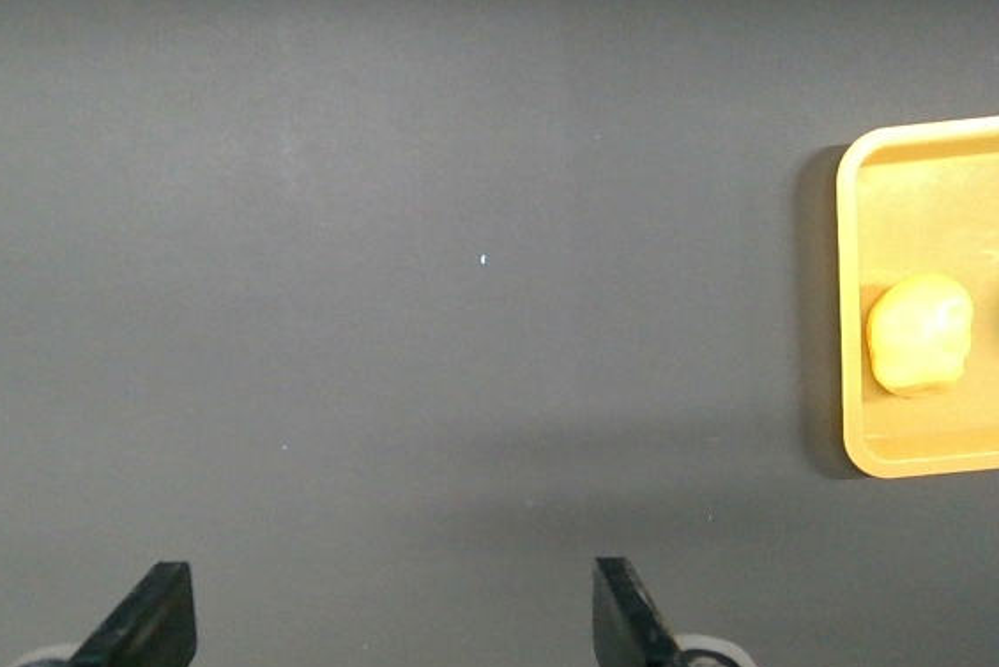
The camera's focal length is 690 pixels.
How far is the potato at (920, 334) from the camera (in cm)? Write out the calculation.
True size ≈ 8.7 cm
Opposite edges: (920, 275), (920, 393)
Apparent size = 393 - 275 = 118 px
Distance = focal length · true size / apparent size = 690 · 8.7 / 118 = 50.9 cm
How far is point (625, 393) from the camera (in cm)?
54.4
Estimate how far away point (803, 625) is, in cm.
56.5
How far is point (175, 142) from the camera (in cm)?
52.2
